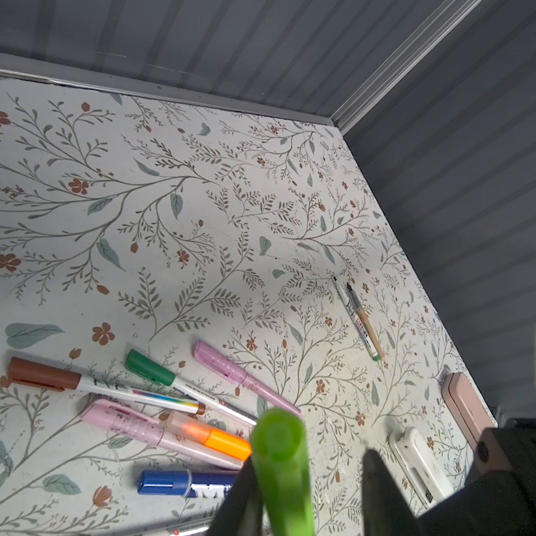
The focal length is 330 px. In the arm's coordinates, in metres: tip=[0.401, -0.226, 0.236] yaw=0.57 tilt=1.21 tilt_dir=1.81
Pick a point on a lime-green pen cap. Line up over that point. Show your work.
Lime-green pen cap: at (281, 490)
Going straight down, the gripper lands at: (101, 511)
Error right in the picture ~ -0.020 m, ignoring height (the point only appears right of the landing spot because of the viewpoint)
Error up in the picture ~ -0.007 m, ignoring height (the point only appears above the landing spot because of the viewpoint)
Picture right, in the arm's axes = (cos(yaw), sin(yaw)) = (cos(0.57), sin(0.57)) = (0.842, 0.540)
Picture up, in the arm's axes = (-sin(yaw), cos(yaw)) = (-0.540, 0.842)
Move = error right * picture right + error up * picture up = -0.020 * (0.842, 0.540) + (-0.007) * (-0.540, 0.842) = (-0.013, -0.017) m
New position = tip + move = (0.401, -0.226) + (-0.013, -0.017) = (0.388, -0.243) m
Length of the move = sqrt((-0.013)**2 + (-0.017)**2) = 0.021 m
Lined up before the move (within 0.02 m)? 0.021 >= 0.02, so no
